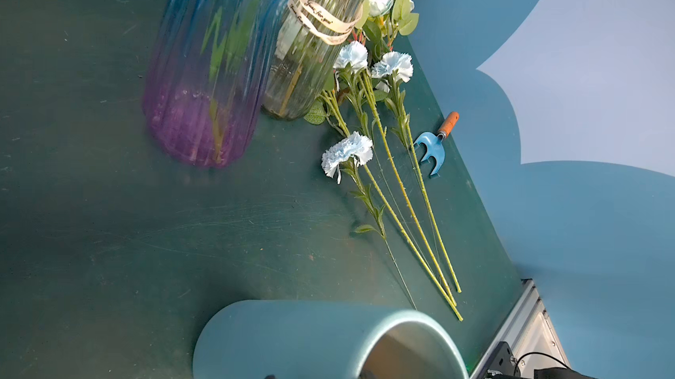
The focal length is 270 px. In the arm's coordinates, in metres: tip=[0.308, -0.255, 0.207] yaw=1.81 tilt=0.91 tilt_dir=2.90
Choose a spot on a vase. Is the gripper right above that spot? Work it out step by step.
Vase: at (221, 18)
Where the gripper would land: (318, 374)
Gap right in the image ≈ -0.044 m
Gap up in the image ≈ 0.179 m
Image right, in the arm's axes = (cos(yaw), sin(yaw)) = (cos(1.81), sin(1.81)) = (-0.237, 0.972)
Image up, in the arm's axes = (-sin(yaw), cos(yaw)) = (-0.972, -0.237)
Move = gap right × image right + gap up × image up = -0.044 × (-0.237, 0.972) + 0.179 × (-0.972, -0.237) = (-0.164, -0.085) m
New position = tip + move = (0.308, -0.255) + (-0.164, -0.085) = (0.144, -0.340) m
Length of the move = √((-0.164)² + (-0.085)²) = 0.185 m
Lined up (within 0.02 m)? 0.185 ≥ 0.02, so no
